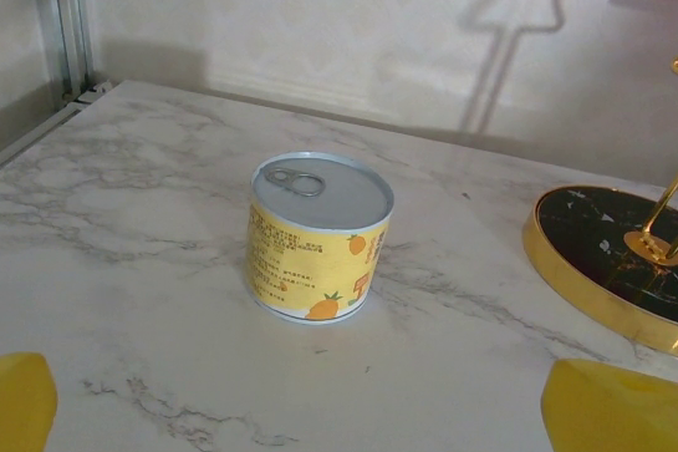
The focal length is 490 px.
Q: fingers to the grey pull-tab lid seen at column 339, row 192 how far
Use a full sentence.
A: The gap from the gripper tips to the grey pull-tab lid seen at column 339, row 192 is around 168 millimetres.
